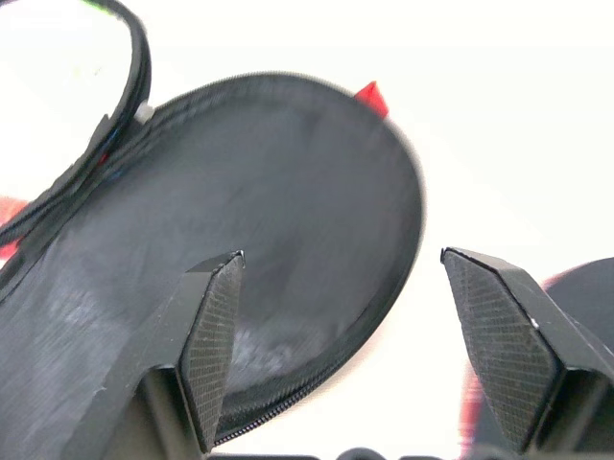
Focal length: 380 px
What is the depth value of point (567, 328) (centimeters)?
6.4 cm
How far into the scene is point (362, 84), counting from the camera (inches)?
8.7 in
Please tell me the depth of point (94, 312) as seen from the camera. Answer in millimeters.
180 mm
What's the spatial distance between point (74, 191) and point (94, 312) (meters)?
0.072 m
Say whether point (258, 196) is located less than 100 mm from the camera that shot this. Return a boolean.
false
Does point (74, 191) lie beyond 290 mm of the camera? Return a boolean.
false
